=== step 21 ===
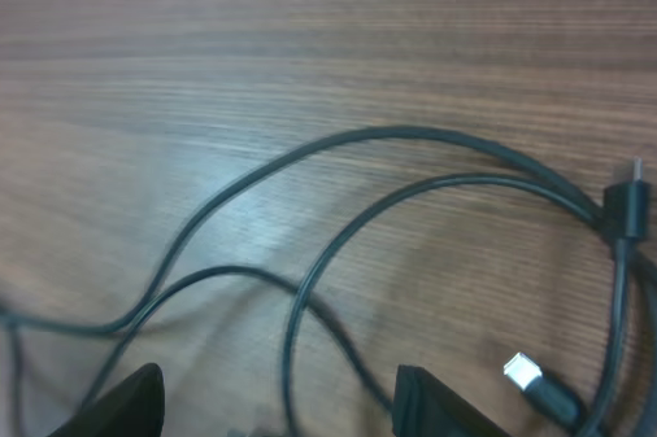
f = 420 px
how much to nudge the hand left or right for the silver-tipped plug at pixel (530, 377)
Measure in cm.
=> Right 7.0 centimetres.
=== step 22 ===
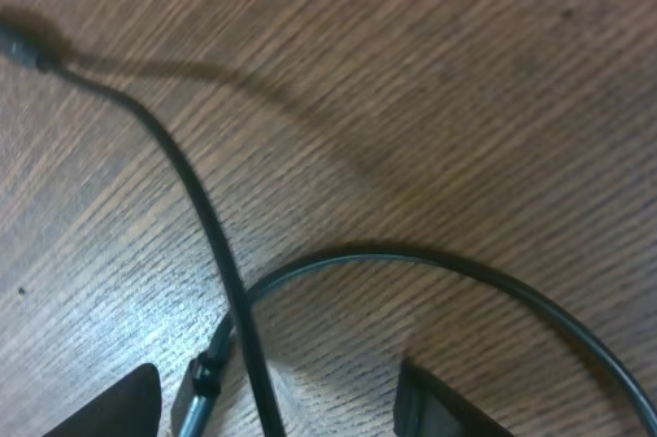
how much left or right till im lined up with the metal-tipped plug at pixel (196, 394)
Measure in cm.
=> Left 2.4 centimetres.
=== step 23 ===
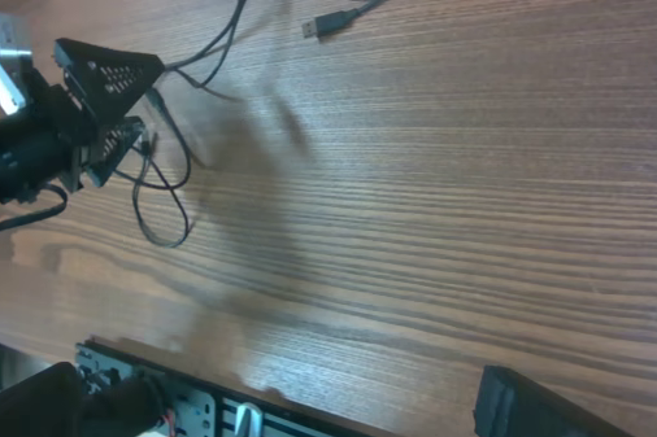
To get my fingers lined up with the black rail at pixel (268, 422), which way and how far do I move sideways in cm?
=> Left 1.8 centimetres.
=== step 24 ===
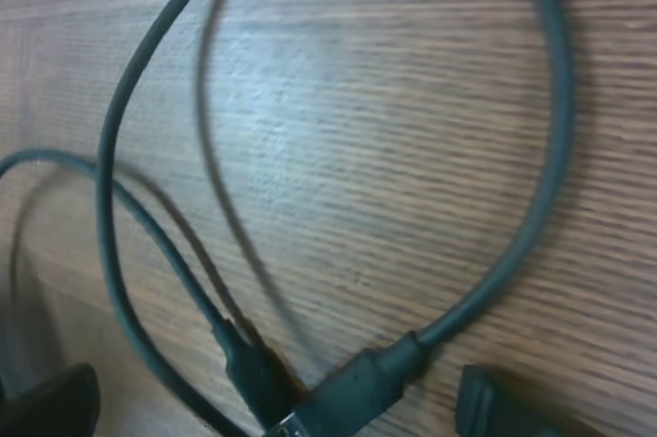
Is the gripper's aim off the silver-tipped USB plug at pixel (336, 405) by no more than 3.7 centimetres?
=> Yes.
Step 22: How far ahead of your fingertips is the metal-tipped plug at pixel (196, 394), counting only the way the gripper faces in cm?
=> Roughly 1.3 centimetres.
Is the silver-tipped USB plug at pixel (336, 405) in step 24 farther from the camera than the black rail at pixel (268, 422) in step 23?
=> No.
